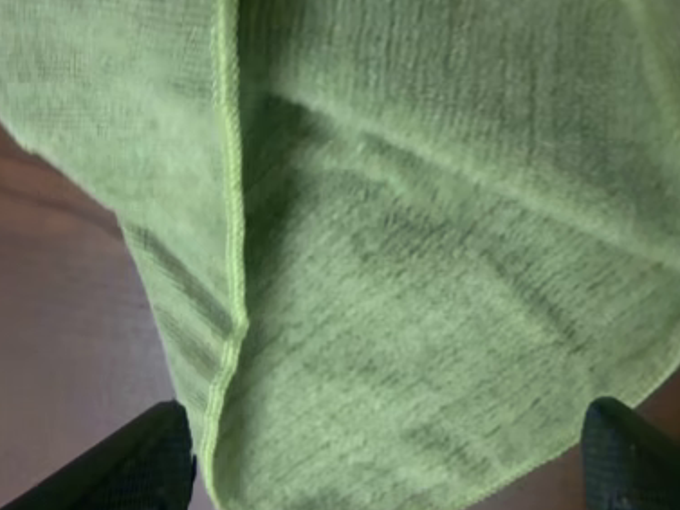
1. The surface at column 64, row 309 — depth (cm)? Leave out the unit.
24.6
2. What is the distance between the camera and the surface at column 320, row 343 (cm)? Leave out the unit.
20.9
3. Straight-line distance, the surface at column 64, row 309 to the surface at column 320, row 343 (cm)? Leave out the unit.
11.2
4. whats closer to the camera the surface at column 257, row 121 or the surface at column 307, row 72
surface at column 307, row 72
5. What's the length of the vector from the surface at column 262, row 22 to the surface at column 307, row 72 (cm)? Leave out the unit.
1.6
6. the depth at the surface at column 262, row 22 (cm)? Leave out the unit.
14.0
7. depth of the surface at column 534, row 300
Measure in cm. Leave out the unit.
17.9
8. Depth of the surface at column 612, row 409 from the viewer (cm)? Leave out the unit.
8.5
